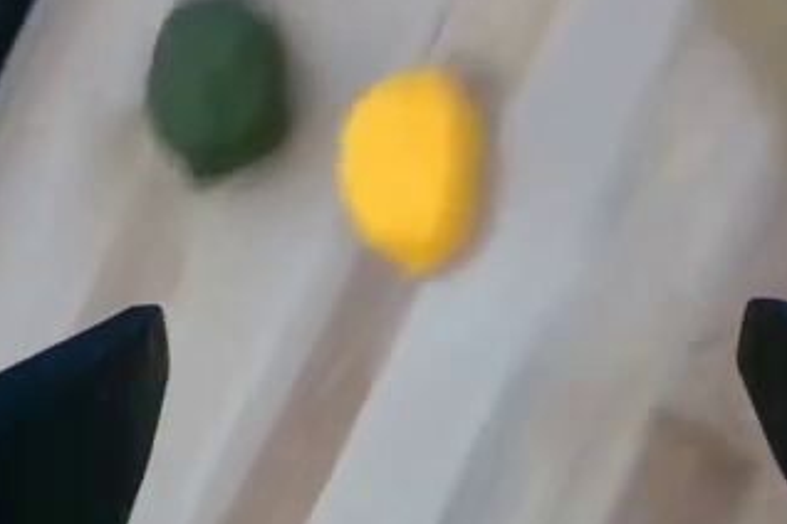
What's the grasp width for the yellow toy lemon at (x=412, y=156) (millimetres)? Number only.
49
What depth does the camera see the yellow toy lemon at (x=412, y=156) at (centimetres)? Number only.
26.9
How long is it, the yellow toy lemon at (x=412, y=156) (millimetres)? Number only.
70
